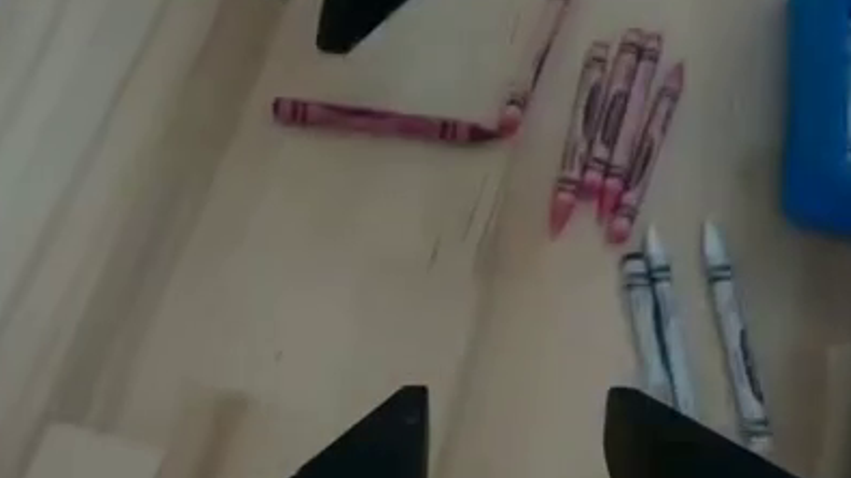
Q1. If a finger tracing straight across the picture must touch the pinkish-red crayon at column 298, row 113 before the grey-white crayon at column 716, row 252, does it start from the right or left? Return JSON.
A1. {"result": "left"}

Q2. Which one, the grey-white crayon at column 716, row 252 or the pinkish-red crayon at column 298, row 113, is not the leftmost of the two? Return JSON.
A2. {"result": "the grey-white crayon"}

